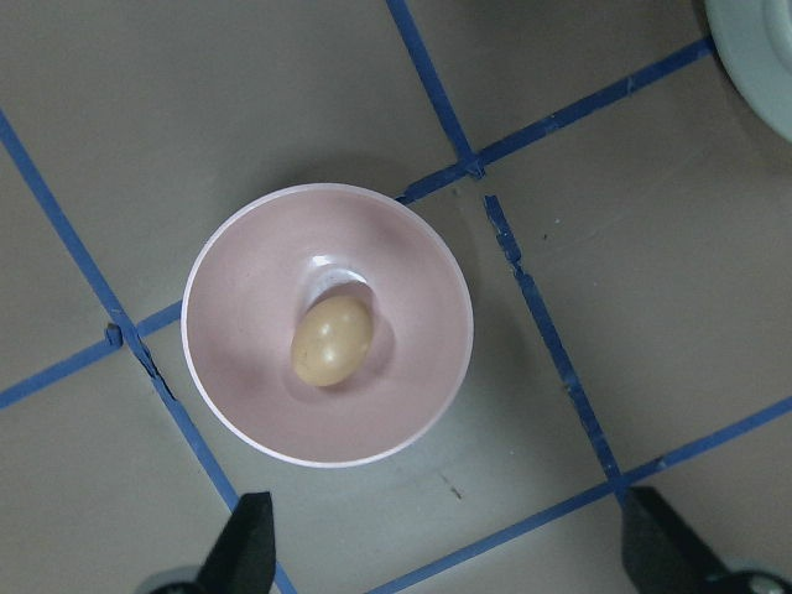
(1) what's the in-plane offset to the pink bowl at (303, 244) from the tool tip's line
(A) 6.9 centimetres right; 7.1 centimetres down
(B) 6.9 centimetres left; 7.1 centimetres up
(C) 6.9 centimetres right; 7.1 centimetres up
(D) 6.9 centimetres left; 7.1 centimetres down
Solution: B
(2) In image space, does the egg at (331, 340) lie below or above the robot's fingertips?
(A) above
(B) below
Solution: A
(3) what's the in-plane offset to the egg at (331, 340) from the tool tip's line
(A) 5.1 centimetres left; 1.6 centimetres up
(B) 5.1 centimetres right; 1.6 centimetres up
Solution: A
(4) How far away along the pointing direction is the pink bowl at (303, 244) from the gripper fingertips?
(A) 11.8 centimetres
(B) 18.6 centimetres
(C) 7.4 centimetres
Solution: B
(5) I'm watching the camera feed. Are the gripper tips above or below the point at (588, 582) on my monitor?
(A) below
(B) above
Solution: B
